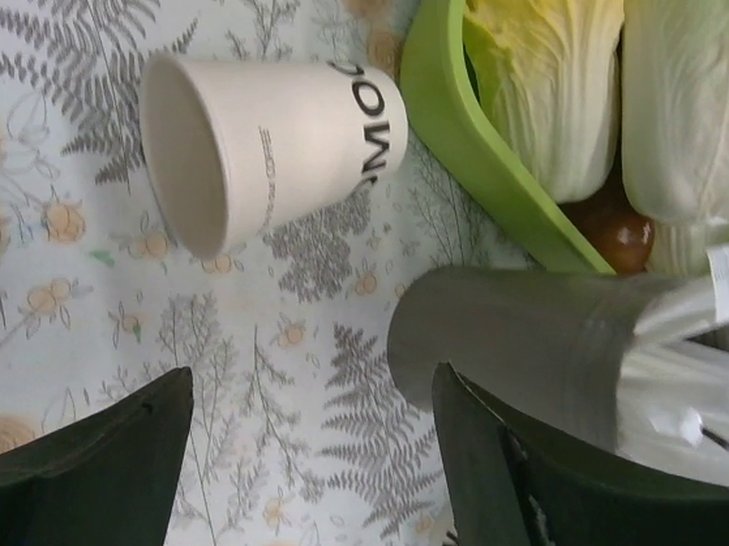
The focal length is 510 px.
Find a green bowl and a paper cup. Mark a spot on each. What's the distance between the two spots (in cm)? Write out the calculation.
Green bowl: pixel (449, 120), depth: about 26.8 cm
Paper cup: pixel (254, 145), depth: about 19.9 cm
Offset in the image plane: about 10.0 cm
Depth offset = 26.8 - 19.9 = 6.9 cm
Straight-line distance = sqrt(offset in the image plane^2 + depth offset^2) = sqrt(10.0^2 + 6.9^2) = 12.1 cm
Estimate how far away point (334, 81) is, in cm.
23.0
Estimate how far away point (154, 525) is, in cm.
11.6
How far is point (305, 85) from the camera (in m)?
0.219
